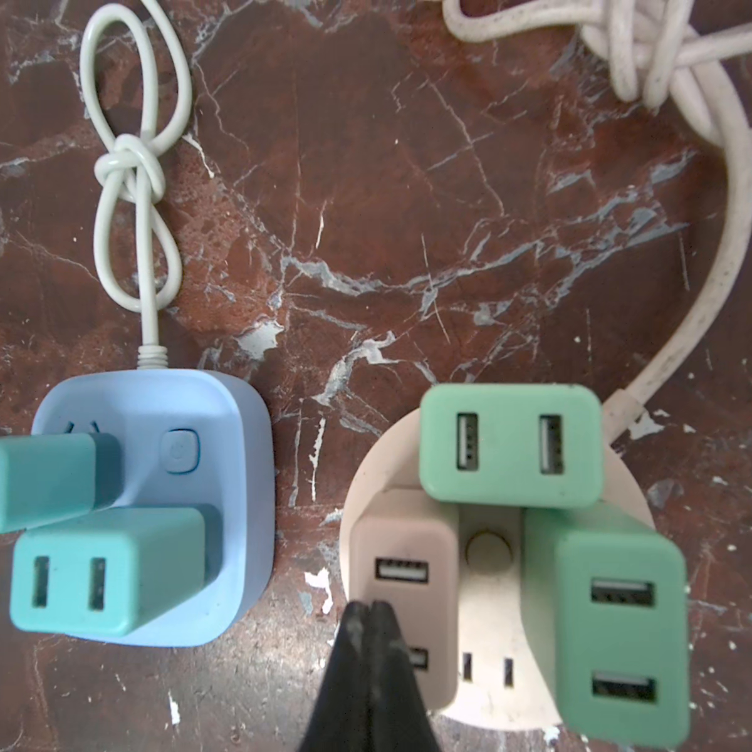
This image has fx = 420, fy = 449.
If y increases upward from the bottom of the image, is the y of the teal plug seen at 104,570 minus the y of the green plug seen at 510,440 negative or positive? negative
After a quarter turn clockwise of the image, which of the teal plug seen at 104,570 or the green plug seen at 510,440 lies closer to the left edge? the teal plug
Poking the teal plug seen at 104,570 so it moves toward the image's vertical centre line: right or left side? left
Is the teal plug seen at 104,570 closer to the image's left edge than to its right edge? yes
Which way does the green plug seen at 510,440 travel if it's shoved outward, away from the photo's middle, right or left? right
